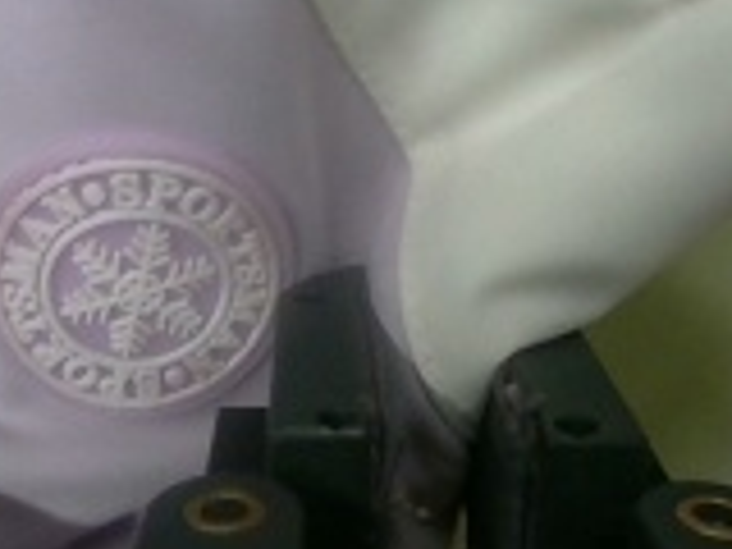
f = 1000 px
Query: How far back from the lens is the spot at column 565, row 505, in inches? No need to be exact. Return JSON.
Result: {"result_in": 3}
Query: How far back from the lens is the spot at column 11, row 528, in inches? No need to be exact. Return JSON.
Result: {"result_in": 4}
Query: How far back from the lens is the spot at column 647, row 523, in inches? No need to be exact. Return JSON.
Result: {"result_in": 3}
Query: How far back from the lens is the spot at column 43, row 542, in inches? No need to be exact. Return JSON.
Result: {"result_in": 4}
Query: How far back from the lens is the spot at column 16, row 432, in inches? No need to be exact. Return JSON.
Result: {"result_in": 4}
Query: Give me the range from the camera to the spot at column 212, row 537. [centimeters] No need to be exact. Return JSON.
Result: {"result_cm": 7}
